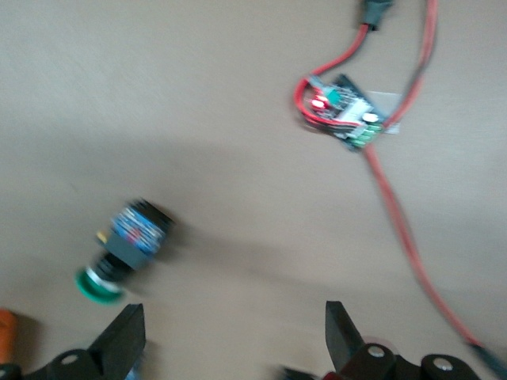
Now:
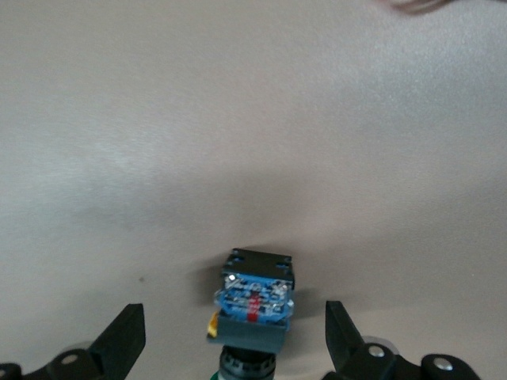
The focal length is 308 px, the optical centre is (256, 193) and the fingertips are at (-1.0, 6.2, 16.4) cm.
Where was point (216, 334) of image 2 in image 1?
[106, 241]
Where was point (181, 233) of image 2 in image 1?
[115, 172]
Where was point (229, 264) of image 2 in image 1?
[132, 204]
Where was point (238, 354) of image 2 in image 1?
[112, 259]
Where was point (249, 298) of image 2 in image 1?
[133, 228]
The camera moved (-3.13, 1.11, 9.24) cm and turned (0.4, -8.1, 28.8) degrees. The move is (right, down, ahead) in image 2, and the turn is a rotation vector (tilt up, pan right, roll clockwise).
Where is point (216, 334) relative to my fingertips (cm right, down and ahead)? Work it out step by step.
Match in image 1: (106, 241)
Lens distortion: small
Corrected for the turn = (106, 241) rotated by (-0.4, 8.1, -28.8) degrees = (194, 294)
Disparity in y = 294 - 334 = -40 px
Pixels from centre = 294 - 193 = 101 px
Depth = (focal length · move down - pixels from centre · move ahead) / disparity = (308 · 1.11 - 101 · 9.24) / (-40) = (341.88 - 933.24) / (-40) = -591.36 / (-40) = 14.8 cm
Right of the camera = (x - centre x) · depth / focal length = (216 - 256) · 14.8 / 308 = -1.9 cm
Down from the camera = (y - centre y) · depth / focal length = (334 - 193) · 14.8 / 308 = 6.8 cm
Offset = (right, down, depth) - fingertips = (-1.9, 6.8, 14.8) - (-1.0, 6.2, 16.4) = (-0.9, 0.6, -1.6) cm
If I closed now, would that point be between the fingertips? yes
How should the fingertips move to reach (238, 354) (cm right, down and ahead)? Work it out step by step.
Match in image 1: (112, 259)
Lens distortion: small
Corrected for the turn = (112, 259) rotated by (-0.4, 8.1, -28.8) degrees = (207, 306)
Disparity in y = 306 - 354 = -48 px
Pixels from centre = 306 - 193 = 113 px
Depth = (focal length · move down - pixels from centre · move ahead) / disparity = (308 · 1.11 - 113 · 9.24) / (-48) = (341.88 - 1044.12) / (-48) = -702.24 / (-48) = 14.6 cm
Right of the camera = (x - centre x) · depth / focal length = (238 - 256) · 14.6 / 308 = -0.9 cm
Down from the camera = (y - centre y) · depth / focal length = (354 - 193) · 14.6 / 308 = 7.6 cm
Offset = (right, down, depth) - fingertips = (-0.9, 7.6, 14.6) - (-1.0, 6.2, 16.4) = (0.1, 1.4, -1.8) cm
If I closed now, would that point be between the fingertips? maybe
